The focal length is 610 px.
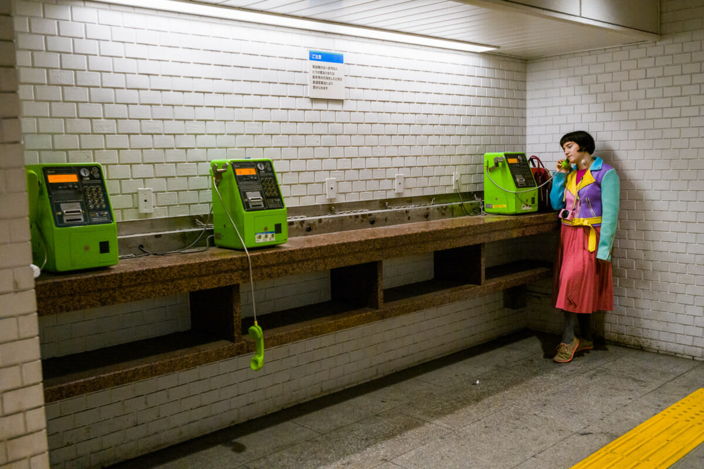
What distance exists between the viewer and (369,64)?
492 centimetres

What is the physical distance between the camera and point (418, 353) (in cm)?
547

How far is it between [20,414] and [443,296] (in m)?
3.06

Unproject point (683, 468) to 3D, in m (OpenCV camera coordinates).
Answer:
(1.89, 1.33, 3.51)

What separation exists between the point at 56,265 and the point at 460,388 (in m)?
3.17

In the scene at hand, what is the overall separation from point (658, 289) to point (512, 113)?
86.7 inches

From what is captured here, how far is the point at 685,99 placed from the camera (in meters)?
5.34

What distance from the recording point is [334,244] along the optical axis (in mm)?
3916

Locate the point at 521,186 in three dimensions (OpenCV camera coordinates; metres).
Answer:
(1.52, -0.43, 5.50)

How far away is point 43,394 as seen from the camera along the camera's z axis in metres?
2.56

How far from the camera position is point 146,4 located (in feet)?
11.9

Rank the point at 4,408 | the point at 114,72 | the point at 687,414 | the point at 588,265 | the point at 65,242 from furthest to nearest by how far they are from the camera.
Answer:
the point at 588,265, the point at 687,414, the point at 114,72, the point at 65,242, the point at 4,408

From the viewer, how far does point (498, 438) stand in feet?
13.0

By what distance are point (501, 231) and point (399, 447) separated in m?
2.10

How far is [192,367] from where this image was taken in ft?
11.5

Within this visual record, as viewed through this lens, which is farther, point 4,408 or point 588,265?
point 588,265

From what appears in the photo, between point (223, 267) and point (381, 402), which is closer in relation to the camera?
point (223, 267)

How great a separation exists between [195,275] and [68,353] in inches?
35.0

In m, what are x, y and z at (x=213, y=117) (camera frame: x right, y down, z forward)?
(-0.91, -0.76, 4.02)

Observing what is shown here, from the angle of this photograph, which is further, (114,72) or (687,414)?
(687,414)

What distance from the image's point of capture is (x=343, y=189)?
4.80 m

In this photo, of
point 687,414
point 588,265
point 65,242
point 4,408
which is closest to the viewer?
point 4,408

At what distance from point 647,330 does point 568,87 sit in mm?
2461
